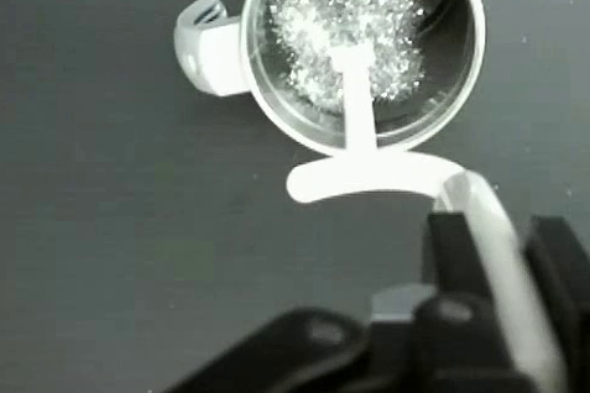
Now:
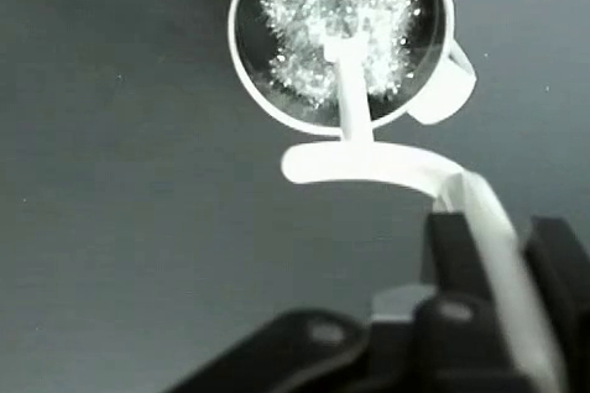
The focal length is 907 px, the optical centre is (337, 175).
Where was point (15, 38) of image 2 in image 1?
[153, 148]
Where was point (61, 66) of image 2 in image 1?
[197, 171]
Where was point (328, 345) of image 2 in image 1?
on the gripper
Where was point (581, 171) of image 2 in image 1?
out of view
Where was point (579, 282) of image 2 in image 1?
on the gripper
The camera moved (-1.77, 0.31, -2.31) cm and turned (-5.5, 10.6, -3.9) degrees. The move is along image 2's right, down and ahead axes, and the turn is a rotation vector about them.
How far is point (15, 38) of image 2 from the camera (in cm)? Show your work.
Match in image 1: (153, 148)
Lens distortion: small
With the camera's turn undone = (153, 148) rotated by (5.5, -10.6, 3.9) degrees = (-28, 37)
Parallax in x = -28 − 15 = -43 px
Pixels from centre = -28 − 337 = -365 px
Depth = (focal length × move right − pixels from centre × move ahead) / parallax = (907 × (-1.77) − (-365) × (-2.31)) / (-43) = (-1605.39 − 843.15) / (-43) = -2448.54 / (-43) = 56.9 cm
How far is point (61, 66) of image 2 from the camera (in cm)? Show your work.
Match in image 1: (197, 171)
Lens distortion: small
With the camera's turn undone = (197, 171) rotated by (5.5, -10.6, 3.9) degrees = (20, 65)
Parallax in x = 20 − 61 = -41 px
Pixels from centre = 20 − 337 = -317 px
Depth = (focal length × move right − pixels from centre × move ahead) / parallax = (907 × (-1.77) − (-317) × (-2.31)) / (-41) = (-1605.39 − 732.27) / (-41) = -2337.66 / (-41) = 57.0 cm
